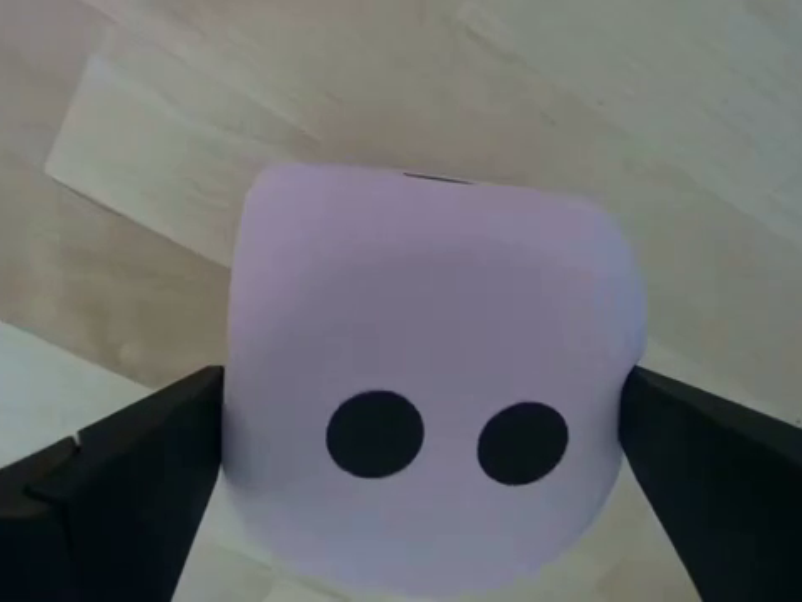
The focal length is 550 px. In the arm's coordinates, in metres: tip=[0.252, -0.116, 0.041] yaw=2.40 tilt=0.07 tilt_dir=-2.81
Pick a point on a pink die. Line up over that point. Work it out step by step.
Pink die: pixel (437, 299)
Going straight down, the gripper lands at: (429, 390)
Error right in the image ~ 0.000 m
Error up in the image ~ 0.023 m
Image right, in the arm's axes = (cos(yaw), sin(yaw)) = (cos(2.40), sin(2.40)) = (-0.737, 0.675)
Image up, in the arm's axes = (-sin(yaw), cos(yaw)) = (-0.675, -0.737)
Move = error right * image right + error up * image up = 0.000 * (-0.737, 0.675) + 0.023 * (-0.675, -0.737) = (-0.016, -0.017) m
New position = tip + move = (0.252, -0.116) + (-0.016, -0.017) = (0.236, -0.133) m
Length of the move = sqrt((-0.016)**2 + (-0.017)**2) = 0.023 m
Lined up to begin with (within 0.02 m)? 0.023 >= 0.02, so no
